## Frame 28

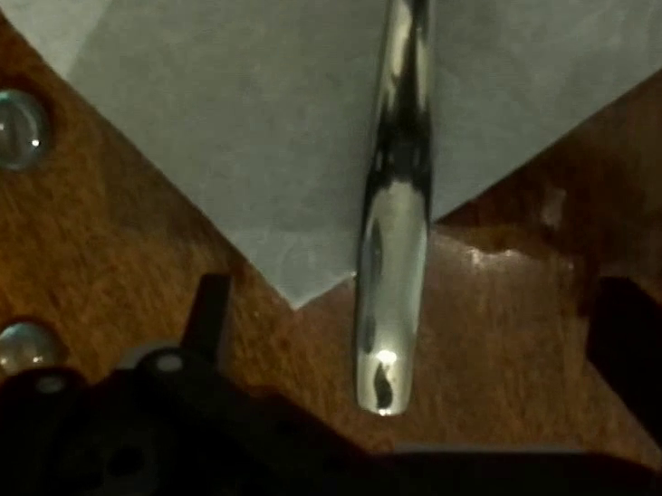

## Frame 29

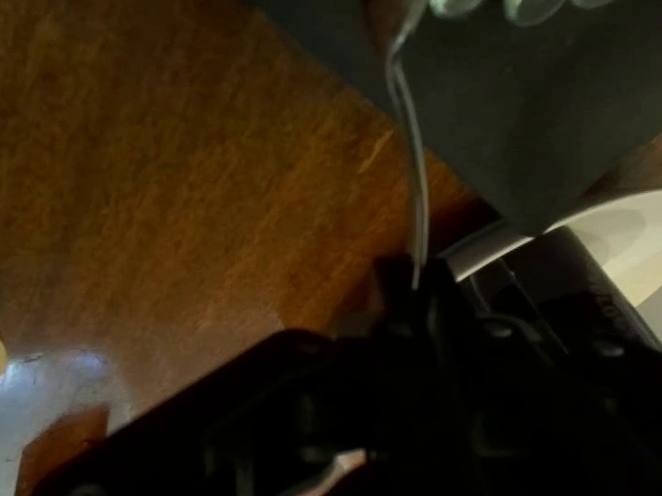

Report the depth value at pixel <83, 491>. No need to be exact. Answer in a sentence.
The z-distance from the camera to pixel <83, 491> is 8 cm.
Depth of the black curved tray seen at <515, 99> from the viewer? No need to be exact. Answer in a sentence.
In camera coordinates, the black curved tray seen at <515, 99> has a depth of 21 cm.
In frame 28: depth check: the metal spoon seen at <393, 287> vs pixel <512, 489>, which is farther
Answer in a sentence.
Between the metal spoon seen at <393, 287> and pixel <512, 489>, the greater distance from the camera belongs to the metal spoon seen at <393, 287>.
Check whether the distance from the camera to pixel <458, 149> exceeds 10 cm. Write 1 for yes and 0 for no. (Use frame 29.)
1
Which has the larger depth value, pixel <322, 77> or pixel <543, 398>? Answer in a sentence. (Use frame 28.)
Of the two, pixel <322, 77> and pixel <543, 398>, the farther is pixel <543, 398>.
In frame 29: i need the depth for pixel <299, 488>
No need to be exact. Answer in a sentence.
The distance between the lens and pixel <299, 488> is 12 cm.
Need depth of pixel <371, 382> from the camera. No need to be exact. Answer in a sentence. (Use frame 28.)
The scene depth at pixel <371, 382> is 16 cm.
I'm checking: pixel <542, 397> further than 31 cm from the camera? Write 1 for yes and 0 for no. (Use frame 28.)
0
